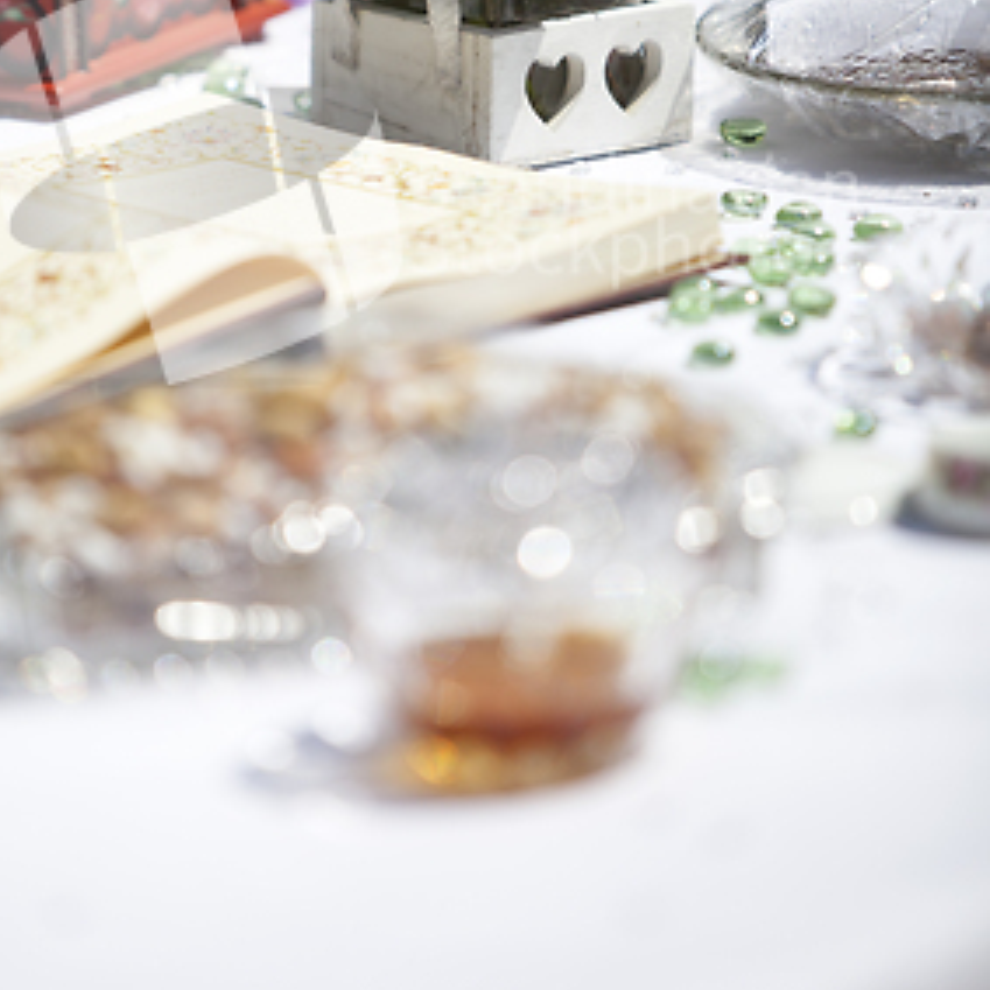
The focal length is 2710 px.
Q1. Please tell me the depth of the white wooden vase holder as seen from the camera. (in millimeters)
A1. 869 mm

Q2. Please tell me the depth of the amber liquid in glass as seen from the camera. (in millimeters)
A2. 588 mm

Q3. Please tell me the depth of the point at [613, 246] as seen from the camera. (in millimeters)
A3. 765 mm

Q4. Please tell me the depth of the point at [704, 348] as seen from the camera. (in millimeters)
A4. 734 mm

Q5. Please tell me the depth of the point at [666, 781] as seen from the camera. (in millimeters)
A5. 591 mm

